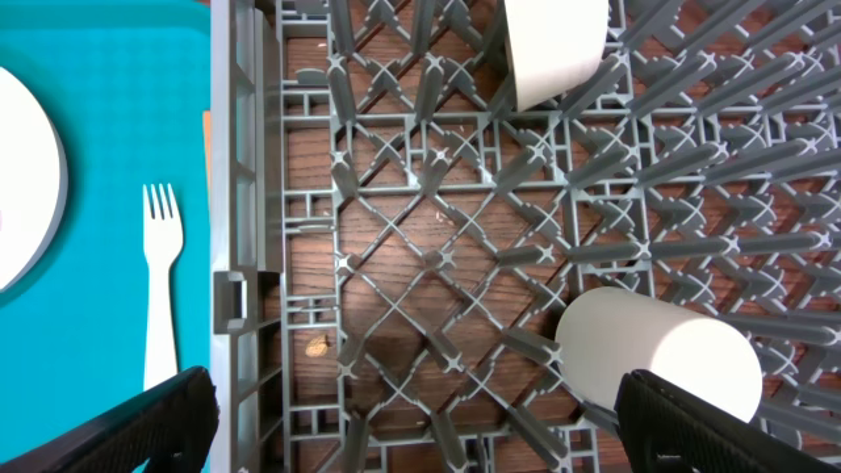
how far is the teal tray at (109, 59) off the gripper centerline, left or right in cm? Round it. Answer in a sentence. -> The left-right offset of the teal tray with respect to the end effector is 22 cm left.
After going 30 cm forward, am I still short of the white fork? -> No.
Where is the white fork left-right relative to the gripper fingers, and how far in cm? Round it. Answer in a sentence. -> The TCP must translate sideways to align with the white fork, by 18 cm left.
